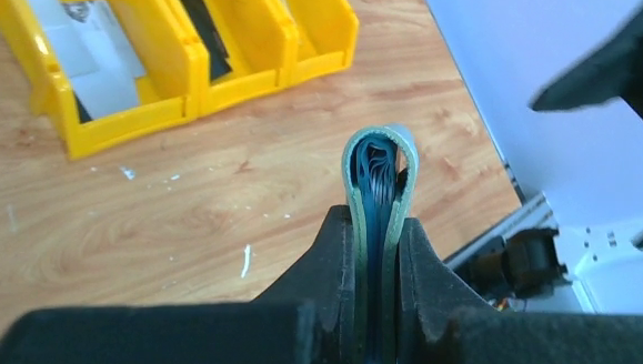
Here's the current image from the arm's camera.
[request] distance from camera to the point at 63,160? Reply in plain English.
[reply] In this image, the depth of the point at 63,160 is roughly 17.0 inches.
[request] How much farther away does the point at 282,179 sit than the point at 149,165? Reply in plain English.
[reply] Behind the point at 149,165, at a greater camera distance, sits the point at 282,179, by 3.3 inches.
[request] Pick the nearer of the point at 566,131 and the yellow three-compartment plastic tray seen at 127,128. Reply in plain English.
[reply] Looking at the point at 566,131 and the yellow three-compartment plastic tray seen at 127,128, what sits nearer the lens is the yellow three-compartment plastic tray seen at 127,128.
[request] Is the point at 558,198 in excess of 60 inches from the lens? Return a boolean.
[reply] false
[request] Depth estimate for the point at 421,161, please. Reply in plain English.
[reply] The distance from the camera to the point at 421,161 is 28.0 inches.
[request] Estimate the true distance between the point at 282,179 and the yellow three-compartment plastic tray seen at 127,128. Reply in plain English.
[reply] As the crow flies, the point at 282,179 to the yellow three-compartment plastic tray seen at 127,128 is 7.0 inches.
